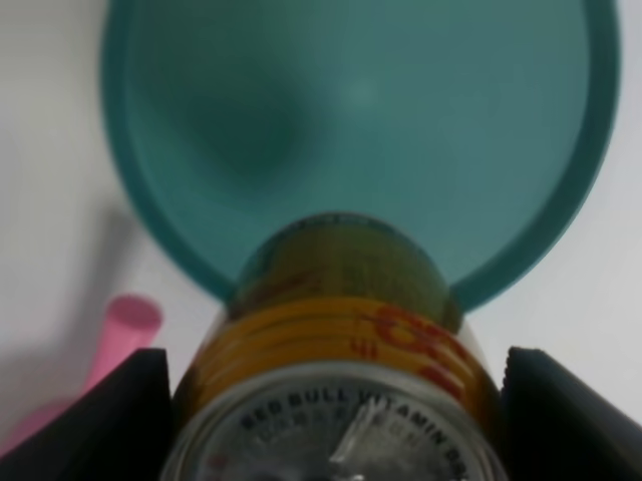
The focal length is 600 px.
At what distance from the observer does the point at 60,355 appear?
0.953 ft

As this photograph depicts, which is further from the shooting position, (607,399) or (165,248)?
(165,248)

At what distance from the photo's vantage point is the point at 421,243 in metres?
0.292

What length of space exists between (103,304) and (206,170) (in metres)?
0.080

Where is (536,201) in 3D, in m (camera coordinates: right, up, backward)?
(0.104, 0.020, -0.292)

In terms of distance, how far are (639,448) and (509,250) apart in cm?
21.9

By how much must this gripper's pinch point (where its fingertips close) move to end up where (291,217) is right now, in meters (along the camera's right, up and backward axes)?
(-0.018, 0.043, -0.165)

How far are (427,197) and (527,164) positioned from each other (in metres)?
0.049

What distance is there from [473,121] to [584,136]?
2.05 inches

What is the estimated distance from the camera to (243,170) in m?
0.278

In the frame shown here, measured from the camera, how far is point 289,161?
0.279m

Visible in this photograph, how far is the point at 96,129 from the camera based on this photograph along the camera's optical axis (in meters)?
0.271

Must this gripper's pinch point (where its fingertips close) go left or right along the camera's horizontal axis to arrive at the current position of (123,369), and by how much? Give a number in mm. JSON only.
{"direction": "left", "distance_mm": 37}

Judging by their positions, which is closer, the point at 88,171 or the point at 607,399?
the point at 607,399

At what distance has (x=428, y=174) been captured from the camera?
0.286 metres

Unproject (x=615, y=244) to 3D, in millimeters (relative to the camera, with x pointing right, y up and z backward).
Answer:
(147, 0, -303)

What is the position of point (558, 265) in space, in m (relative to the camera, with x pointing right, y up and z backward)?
(0.119, -0.010, -0.303)

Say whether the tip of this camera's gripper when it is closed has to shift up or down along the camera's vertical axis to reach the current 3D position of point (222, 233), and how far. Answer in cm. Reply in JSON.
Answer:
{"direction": "up", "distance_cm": 3.6}

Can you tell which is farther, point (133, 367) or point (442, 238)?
point (442, 238)

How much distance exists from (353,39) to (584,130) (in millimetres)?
116

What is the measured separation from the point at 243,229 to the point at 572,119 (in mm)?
162

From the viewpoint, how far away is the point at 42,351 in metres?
0.289

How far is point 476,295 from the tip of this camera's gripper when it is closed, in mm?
188

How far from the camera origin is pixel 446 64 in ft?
0.904

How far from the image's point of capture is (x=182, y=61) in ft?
0.874
